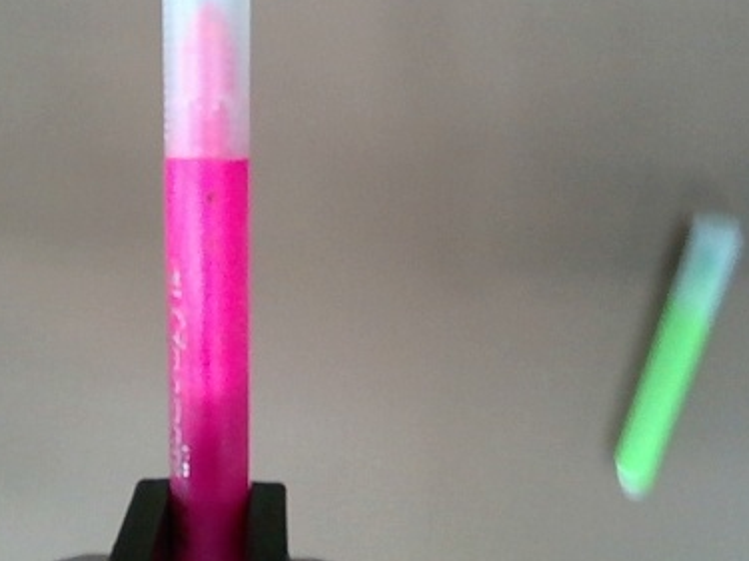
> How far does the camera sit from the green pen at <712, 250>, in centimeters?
28.2 centimeters.
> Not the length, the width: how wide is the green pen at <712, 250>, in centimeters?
Approximately 1.9 centimeters.
